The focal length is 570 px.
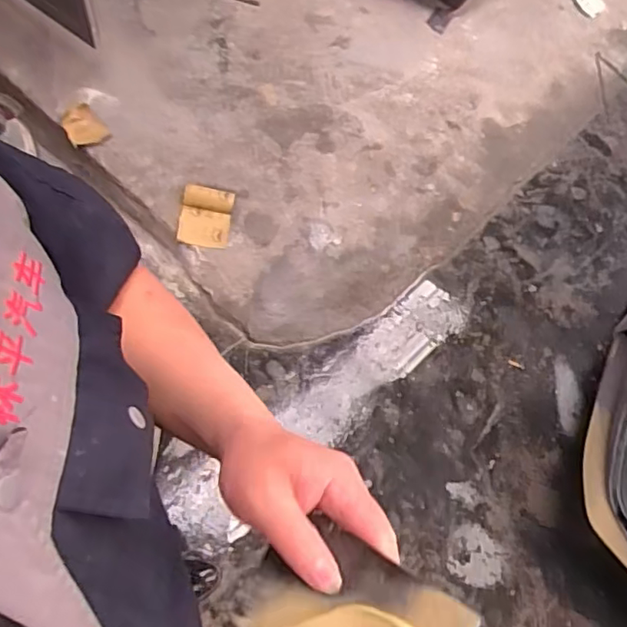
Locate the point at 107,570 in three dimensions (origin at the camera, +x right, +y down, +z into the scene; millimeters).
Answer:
(-105, 131, 291)

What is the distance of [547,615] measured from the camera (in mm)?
1353

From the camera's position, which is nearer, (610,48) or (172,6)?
(172,6)

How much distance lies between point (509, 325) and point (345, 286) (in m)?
0.52

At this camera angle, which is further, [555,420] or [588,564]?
[555,420]

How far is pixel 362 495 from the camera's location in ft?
0.99

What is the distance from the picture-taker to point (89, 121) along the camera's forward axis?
1.63 m

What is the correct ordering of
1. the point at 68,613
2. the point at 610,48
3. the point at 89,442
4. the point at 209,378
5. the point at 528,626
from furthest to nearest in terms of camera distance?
1. the point at 610,48
2. the point at 528,626
3. the point at 209,378
4. the point at 89,442
5. the point at 68,613

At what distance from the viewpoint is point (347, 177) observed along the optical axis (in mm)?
1762

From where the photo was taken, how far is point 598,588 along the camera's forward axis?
1360 mm

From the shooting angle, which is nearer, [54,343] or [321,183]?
[54,343]

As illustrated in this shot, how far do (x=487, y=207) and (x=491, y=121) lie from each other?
0.35m

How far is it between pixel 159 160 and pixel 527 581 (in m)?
1.49

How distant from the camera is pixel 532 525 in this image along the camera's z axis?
4.764ft

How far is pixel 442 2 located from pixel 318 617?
2.27 meters

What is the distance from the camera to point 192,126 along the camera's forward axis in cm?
169.1

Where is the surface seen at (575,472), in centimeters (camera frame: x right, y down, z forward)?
(71.0, 43.3, 154.9)

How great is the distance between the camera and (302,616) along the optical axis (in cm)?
29.3

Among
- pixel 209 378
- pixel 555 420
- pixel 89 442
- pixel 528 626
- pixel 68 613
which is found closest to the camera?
pixel 68 613

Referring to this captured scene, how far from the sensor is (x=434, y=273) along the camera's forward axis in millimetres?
1774

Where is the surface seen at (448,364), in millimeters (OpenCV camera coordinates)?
(389, 147, 1646)

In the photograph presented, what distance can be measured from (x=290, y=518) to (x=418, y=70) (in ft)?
6.45

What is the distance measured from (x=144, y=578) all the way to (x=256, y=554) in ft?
3.56
